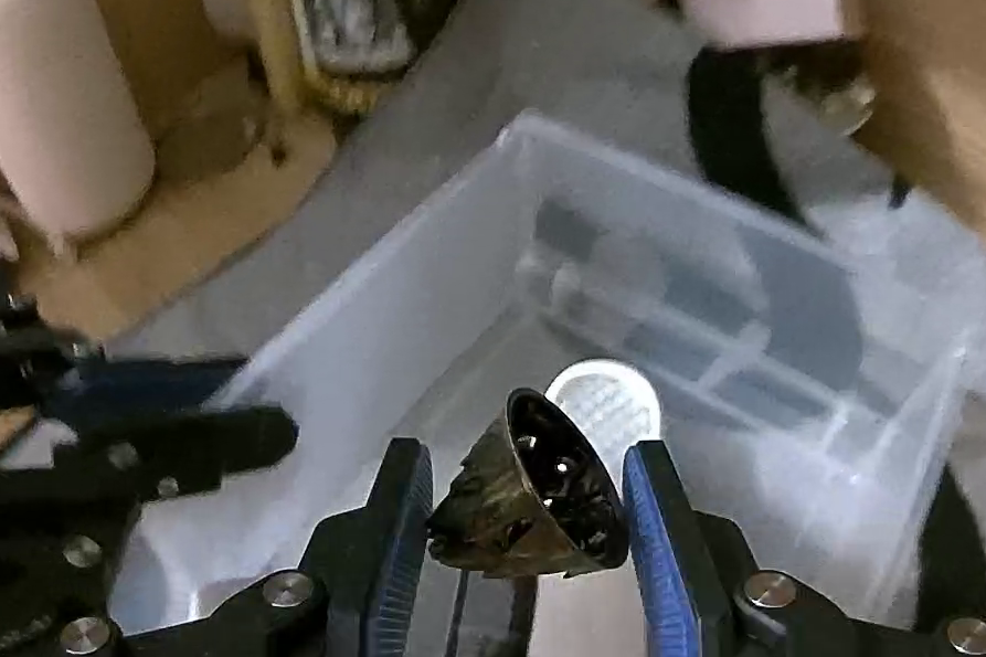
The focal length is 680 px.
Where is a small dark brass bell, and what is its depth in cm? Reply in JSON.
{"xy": [540, 504], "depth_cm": 10.5}
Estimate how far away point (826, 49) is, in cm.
28.9
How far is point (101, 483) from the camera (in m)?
0.111
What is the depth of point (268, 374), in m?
0.169
